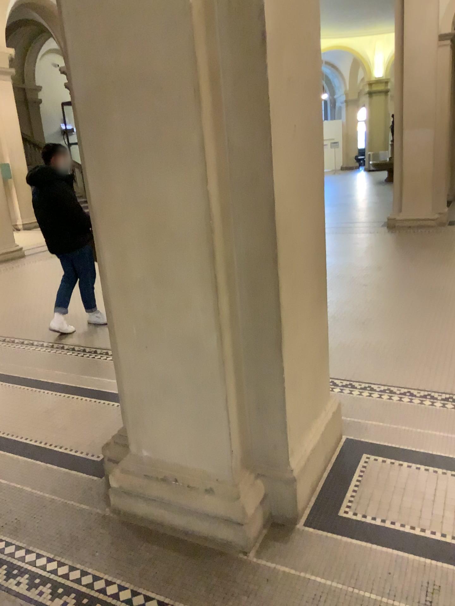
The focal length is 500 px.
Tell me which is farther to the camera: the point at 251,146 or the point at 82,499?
the point at 82,499

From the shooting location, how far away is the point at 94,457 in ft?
9.11

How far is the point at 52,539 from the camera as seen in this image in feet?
7.10

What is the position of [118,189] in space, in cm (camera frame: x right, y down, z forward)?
(-42, -41, 194)

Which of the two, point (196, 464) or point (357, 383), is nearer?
point (196, 464)

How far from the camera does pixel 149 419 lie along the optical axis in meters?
2.22

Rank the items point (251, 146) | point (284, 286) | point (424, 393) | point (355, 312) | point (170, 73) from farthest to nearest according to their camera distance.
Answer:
point (355, 312)
point (424, 393)
point (284, 286)
point (251, 146)
point (170, 73)

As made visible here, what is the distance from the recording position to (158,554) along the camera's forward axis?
2043mm

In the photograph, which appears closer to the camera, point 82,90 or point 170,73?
point 170,73

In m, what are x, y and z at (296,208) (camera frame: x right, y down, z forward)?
(0.29, -0.37, 2.08)

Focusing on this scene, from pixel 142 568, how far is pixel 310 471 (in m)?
0.85

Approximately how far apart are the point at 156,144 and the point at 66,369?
8.59 feet

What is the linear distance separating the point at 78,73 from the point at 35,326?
3544mm

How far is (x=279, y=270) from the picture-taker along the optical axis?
196 cm

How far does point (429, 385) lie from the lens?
10.6 ft

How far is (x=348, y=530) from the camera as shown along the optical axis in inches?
81.8

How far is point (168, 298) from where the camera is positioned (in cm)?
198

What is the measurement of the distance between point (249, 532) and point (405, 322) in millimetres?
2862

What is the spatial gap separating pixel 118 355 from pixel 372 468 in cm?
135

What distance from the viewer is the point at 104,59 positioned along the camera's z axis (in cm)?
180

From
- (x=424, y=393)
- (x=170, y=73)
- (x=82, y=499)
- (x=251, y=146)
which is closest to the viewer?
(x=170, y=73)

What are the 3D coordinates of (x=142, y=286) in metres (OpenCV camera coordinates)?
(-0.34, -0.04, 2.02)

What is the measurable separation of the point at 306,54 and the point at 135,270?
1134 mm
